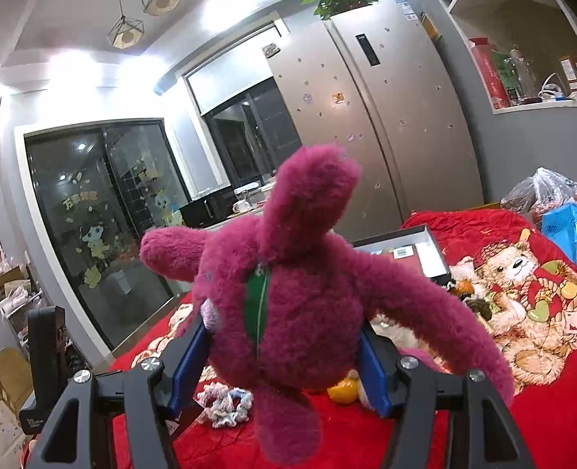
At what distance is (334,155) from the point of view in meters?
0.08

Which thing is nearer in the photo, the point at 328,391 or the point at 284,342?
the point at 284,342

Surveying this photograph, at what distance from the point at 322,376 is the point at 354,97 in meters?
1.30

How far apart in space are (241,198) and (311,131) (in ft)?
3.90

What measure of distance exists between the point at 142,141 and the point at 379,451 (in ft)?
8.74

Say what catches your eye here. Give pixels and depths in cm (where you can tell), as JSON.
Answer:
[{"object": "red tablecloth", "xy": [573, 403]}, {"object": "magenta plush rabbit", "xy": [299, 301], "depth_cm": 9.1}]

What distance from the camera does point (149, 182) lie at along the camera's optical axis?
81.09 inches

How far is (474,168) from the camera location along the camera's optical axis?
1.01m

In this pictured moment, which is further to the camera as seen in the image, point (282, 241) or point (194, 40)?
point (194, 40)

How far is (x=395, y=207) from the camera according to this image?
48.86 inches

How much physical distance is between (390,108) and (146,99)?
7.711 feet

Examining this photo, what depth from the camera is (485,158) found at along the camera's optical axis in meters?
0.95

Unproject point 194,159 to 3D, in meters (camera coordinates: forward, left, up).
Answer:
(2.396, 0.972, 0.789)

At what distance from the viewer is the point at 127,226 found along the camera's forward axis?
5.744ft

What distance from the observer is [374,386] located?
2.78 inches

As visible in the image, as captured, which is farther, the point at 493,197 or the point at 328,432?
the point at 493,197

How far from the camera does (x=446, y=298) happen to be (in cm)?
8.9

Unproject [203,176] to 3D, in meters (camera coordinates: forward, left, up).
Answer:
(2.431, 0.872, 0.599)
